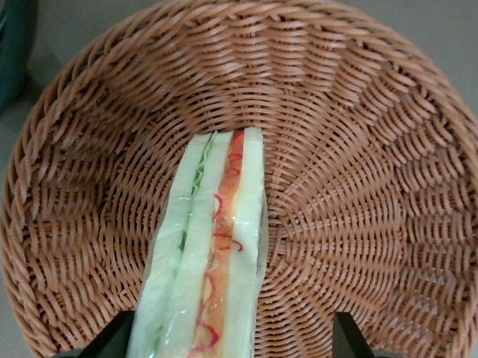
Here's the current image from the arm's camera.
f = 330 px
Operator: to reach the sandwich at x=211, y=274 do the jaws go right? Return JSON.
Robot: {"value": false}
